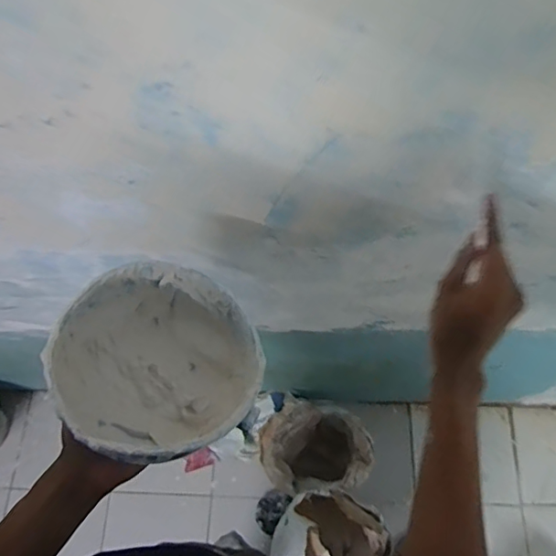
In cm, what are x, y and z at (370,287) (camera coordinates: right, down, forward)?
(14.5, 1.5, 81.9)

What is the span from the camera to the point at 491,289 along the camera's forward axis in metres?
0.455

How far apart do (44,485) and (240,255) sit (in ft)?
1.221

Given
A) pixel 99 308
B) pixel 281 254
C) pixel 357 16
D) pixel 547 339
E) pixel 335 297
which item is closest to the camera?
pixel 357 16

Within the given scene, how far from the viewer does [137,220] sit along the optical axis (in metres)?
0.656

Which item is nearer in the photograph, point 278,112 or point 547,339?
point 278,112

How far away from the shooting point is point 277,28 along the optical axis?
15.20 inches

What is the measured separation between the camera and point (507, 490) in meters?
1.634

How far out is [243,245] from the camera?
708 millimetres

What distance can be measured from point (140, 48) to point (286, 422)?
120.3 centimetres

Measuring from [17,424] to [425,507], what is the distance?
1.622 metres

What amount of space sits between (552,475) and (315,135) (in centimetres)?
156.4

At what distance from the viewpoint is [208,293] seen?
1.808ft

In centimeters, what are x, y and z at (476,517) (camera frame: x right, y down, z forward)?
(17.6, 21.2, 46.5)

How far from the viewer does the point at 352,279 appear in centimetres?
78.8

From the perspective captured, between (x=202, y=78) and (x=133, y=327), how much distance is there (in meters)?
0.265

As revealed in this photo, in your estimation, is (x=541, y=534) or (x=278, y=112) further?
(x=541, y=534)

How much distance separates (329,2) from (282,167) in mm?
197

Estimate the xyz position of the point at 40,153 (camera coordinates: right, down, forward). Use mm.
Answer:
(-250, -132, 553)

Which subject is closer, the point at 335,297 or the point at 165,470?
the point at 335,297

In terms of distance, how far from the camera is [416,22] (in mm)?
376

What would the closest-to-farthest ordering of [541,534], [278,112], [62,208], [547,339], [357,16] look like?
[357,16] → [278,112] → [62,208] → [547,339] → [541,534]

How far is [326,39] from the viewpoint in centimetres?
39.3
